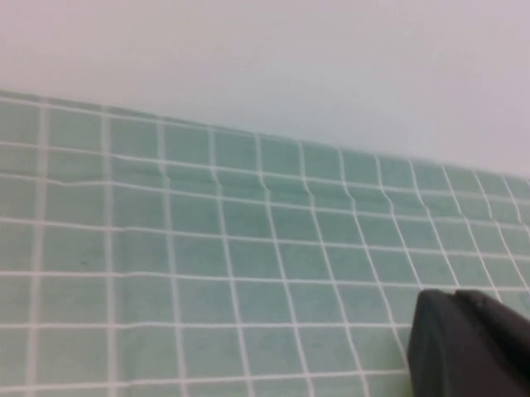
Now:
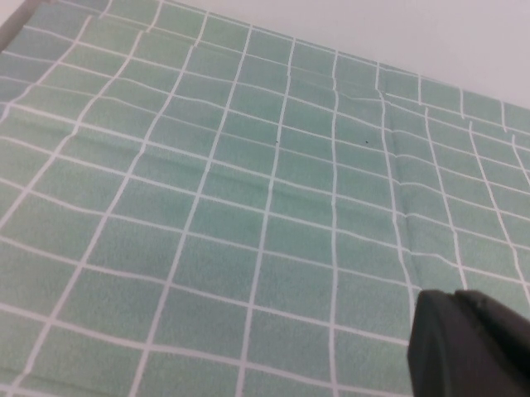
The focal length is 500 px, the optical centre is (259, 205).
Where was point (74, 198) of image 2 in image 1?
out of view
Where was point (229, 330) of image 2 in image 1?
out of view
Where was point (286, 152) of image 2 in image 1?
out of view
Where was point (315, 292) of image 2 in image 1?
out of view
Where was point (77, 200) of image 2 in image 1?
out of view
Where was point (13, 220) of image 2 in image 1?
out of view
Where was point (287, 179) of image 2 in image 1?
out of view
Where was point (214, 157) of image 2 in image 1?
out of view
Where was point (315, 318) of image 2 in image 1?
out of view
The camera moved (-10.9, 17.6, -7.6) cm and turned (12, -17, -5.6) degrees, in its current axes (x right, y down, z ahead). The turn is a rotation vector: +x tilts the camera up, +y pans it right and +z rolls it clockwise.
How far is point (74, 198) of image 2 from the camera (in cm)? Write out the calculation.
Match in image 1: out of view, so can't triangulate
Depth ≈ 29.7 cm
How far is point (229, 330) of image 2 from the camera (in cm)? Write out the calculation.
Match in image 1: out of view, so can't triangulate
Depth ≈ 26.0 cm
